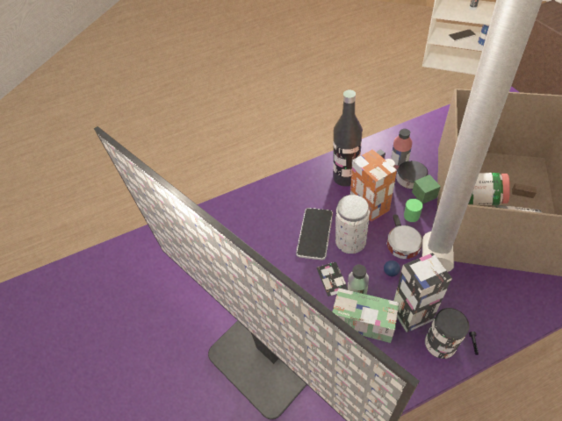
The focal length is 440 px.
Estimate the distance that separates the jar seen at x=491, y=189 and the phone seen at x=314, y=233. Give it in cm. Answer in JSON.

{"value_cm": 45.0}

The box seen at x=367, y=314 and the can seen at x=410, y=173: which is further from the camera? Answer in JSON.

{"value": "can"}

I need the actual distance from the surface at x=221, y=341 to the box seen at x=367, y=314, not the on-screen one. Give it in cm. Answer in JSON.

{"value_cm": 33.9}

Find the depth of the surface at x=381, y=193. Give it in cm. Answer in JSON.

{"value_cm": 111.3}

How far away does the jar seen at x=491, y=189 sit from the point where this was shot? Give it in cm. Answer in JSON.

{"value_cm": 106.5}

